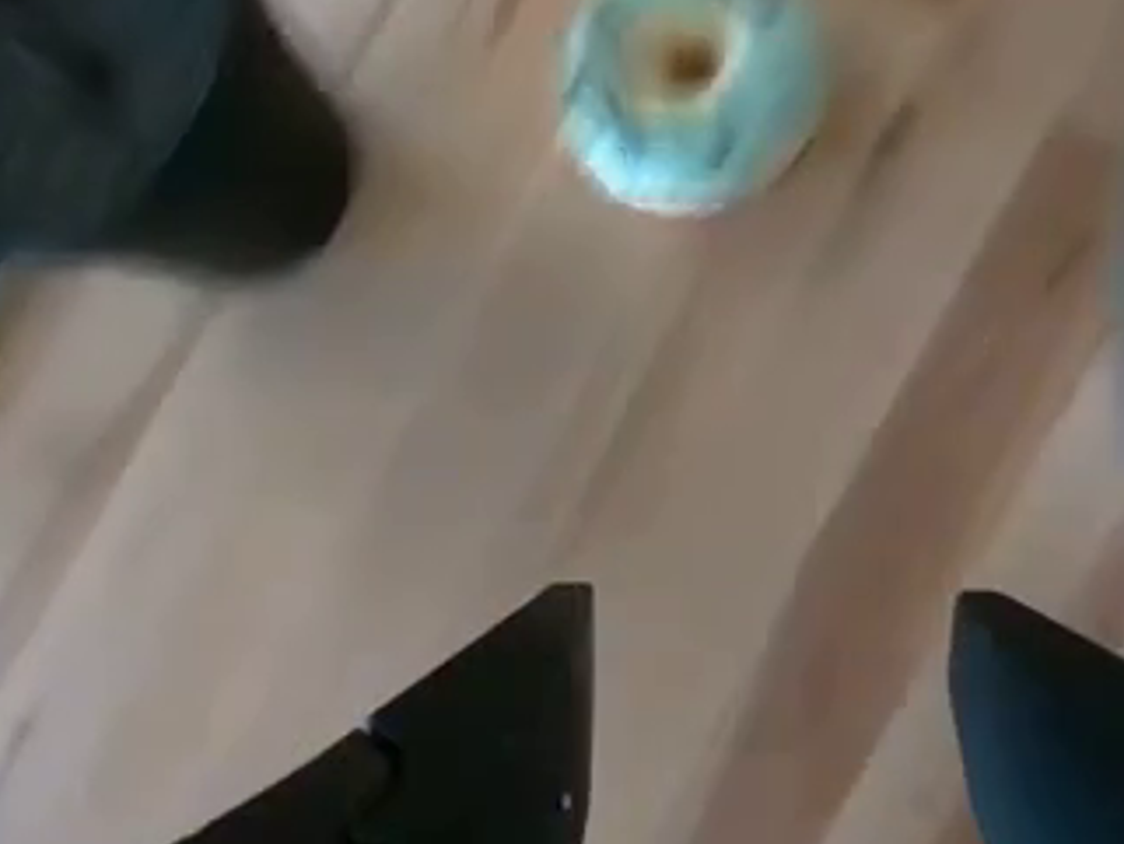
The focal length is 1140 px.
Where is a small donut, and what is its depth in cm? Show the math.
Pixel: (695, 71)
Opposite edges: (562, 75), (824, 75)
Size in pixels = 824 - 562 = 262 px
Actual size ≈ 7.9 cm
Depth = focal length * actual size / size in pixels = 1140 * 7.9 / 262 = 34.4 cm
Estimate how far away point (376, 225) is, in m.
0.384
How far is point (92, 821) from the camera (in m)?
0.371
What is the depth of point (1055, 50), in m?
0.338
